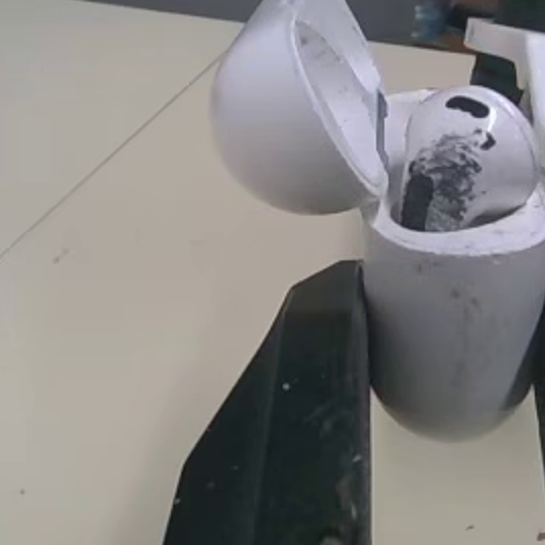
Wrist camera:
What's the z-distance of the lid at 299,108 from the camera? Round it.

7 cm

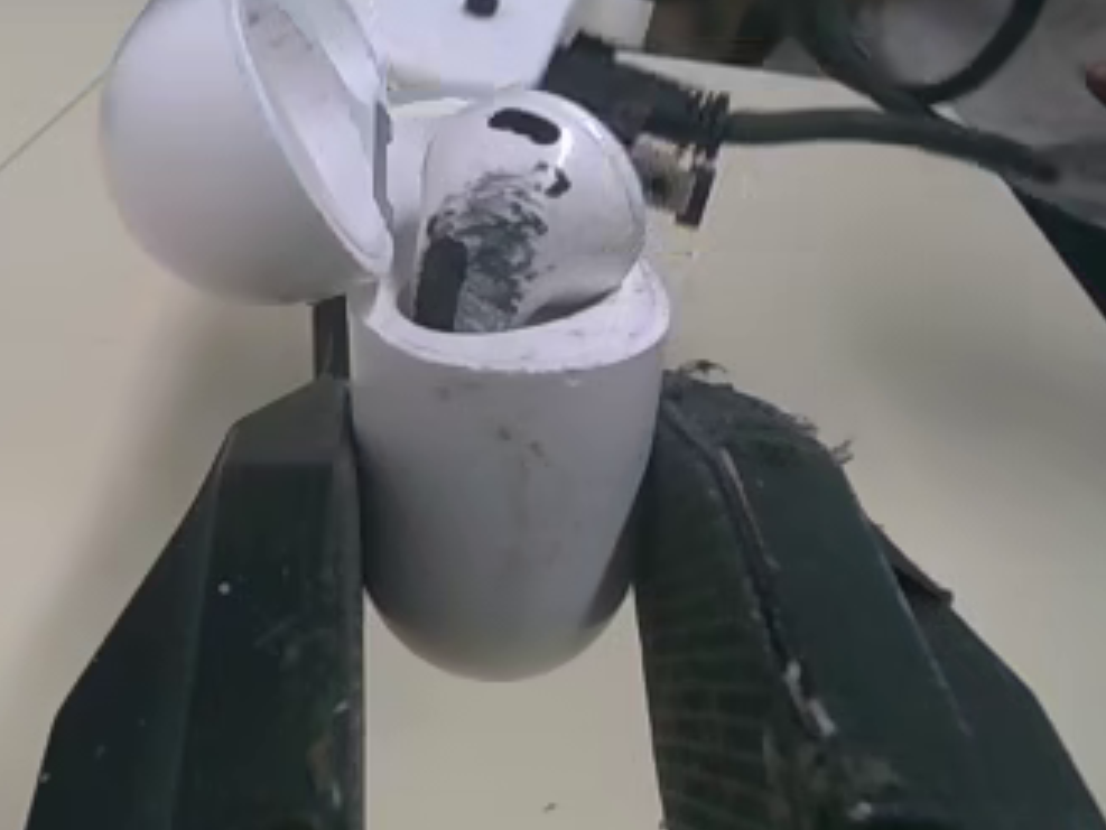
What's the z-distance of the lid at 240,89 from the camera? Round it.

8 cm

